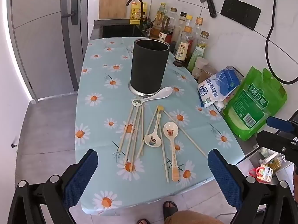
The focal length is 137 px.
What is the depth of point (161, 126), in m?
0.38
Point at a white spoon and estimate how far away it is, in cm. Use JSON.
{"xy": [154, 97], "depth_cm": 44.1}
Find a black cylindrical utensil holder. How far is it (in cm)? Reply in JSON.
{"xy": [149, 67], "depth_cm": 36.8}
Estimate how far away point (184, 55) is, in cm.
57.5
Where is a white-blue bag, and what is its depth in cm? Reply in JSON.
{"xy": [218, 88], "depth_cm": 44.7}
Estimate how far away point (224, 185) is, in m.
0.08
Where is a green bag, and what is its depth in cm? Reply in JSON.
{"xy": [254, 110], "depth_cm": 33.7}
